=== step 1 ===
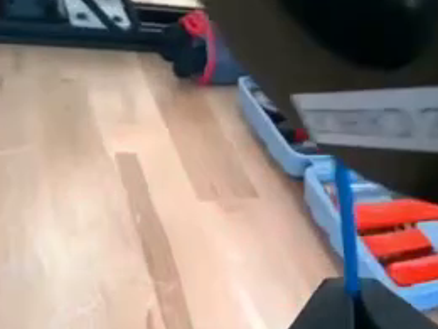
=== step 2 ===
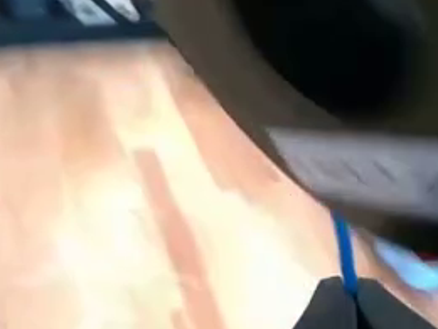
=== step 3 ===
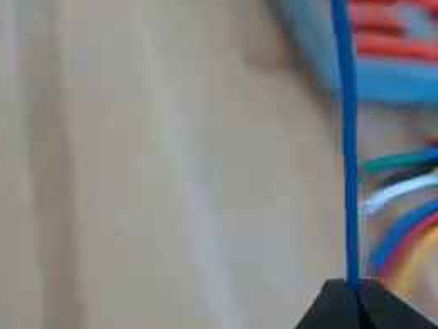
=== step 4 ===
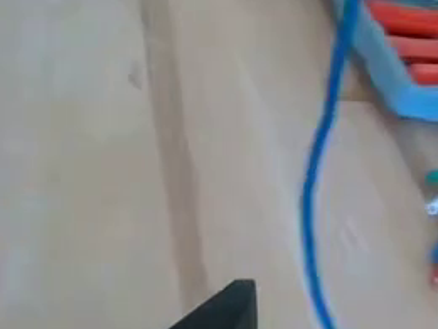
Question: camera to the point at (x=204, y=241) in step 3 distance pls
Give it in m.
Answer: It's 0.172 m away.

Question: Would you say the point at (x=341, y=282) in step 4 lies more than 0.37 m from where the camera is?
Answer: No

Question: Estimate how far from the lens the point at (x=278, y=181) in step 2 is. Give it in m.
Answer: It's roughly 0.360 m from the lens.

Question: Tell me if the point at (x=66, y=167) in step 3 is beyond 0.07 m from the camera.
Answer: Yes

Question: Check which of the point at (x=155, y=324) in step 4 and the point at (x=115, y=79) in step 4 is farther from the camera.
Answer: The more distant is the point at (x=115, y=79) in step 4.

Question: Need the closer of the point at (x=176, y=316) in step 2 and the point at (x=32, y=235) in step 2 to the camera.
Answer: The point at (x=176, y=316) in step 2 is nearer the lens.

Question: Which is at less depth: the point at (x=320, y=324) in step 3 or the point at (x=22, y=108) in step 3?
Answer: The point at (x=320, y=324) in step 3, it seems.

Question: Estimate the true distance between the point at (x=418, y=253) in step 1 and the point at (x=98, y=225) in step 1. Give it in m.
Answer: roughly 0.193 m

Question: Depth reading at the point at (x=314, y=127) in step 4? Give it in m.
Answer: I'd say 0.257 m.

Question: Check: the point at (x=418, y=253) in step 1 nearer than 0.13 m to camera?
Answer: No

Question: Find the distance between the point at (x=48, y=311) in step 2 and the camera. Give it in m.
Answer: I'd estimate 0.276 m.

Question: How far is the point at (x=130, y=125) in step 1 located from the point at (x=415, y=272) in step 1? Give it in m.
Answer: Close to 0.230 m.

